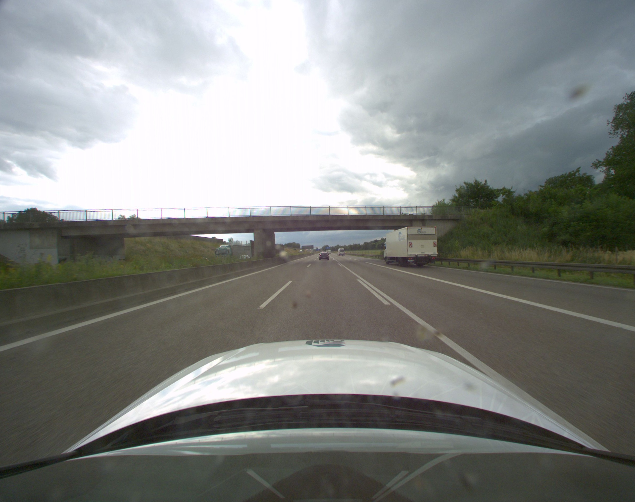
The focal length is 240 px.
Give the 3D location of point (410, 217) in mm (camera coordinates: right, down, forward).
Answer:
(12308, -4365, 32812)

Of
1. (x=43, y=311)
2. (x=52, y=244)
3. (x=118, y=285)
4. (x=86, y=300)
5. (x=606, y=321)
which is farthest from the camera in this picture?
(x=52, y=244)

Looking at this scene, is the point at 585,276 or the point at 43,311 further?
the point at 585,276

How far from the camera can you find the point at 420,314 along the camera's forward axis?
5401 mm

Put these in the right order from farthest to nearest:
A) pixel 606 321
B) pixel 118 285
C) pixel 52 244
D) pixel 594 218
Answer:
pixel 52 244, pixel 594 218, pixel 118 285, pixel 606 321

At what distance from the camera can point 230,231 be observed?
3412cm

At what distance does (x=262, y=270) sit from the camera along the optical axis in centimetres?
2158

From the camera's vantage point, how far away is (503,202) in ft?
113

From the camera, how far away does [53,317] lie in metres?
5.29

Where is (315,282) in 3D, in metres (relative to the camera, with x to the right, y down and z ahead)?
(-0.32, 1.59, 11.73)

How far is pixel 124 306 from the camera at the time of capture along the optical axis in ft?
23.4

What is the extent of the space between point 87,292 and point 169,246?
54.3m

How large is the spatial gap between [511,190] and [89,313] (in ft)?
139

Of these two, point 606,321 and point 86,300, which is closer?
point 606,321

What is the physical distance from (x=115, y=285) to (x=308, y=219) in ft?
79.5

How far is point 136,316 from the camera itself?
5.98 meters

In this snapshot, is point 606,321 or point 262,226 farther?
point 262,226

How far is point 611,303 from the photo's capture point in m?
6.10

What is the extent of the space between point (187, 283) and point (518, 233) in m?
32.2

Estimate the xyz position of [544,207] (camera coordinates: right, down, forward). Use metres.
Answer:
(26.42, -4.88, 28.16)

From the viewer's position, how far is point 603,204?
2689 cm

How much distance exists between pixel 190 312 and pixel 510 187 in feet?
140

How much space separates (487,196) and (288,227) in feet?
151
